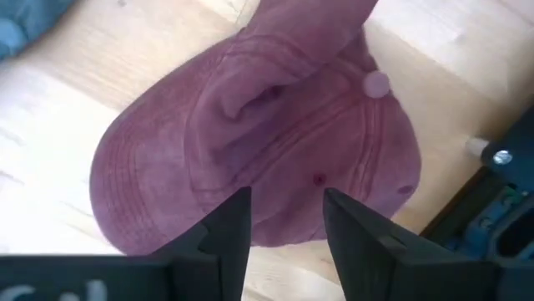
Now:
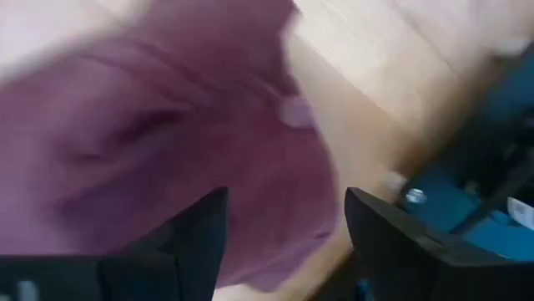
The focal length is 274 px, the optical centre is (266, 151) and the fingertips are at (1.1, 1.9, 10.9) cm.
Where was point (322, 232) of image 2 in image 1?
[404, 187]
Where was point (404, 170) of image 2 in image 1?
[487, 135]
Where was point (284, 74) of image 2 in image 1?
[366, 54]
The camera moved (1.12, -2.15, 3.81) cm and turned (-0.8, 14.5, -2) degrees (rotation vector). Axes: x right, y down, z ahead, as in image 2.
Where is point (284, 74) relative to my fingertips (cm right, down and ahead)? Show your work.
In image 1: (366, 54)
Lens distortion: small, but the parallax is too slight for a reliable depth
Depth ~ 15.2 cm
Right of the camera = (x - centre x) * depth / focal length = (284 - 266) * 15.2 / 274 = 1.0 cm
Down from the camera = (y - centre y) * depth / focal length = (74 - 151) * 15.2 / 274 = -4.3 cm
Offset = (right, down, depth) - fingertips = (1.0, -4.3, 15.2) - (1.1, 1.9, 10.9) = (-0.1, -6.2, 4.3) cm
If I closed now, would that point be between the fingertips? no
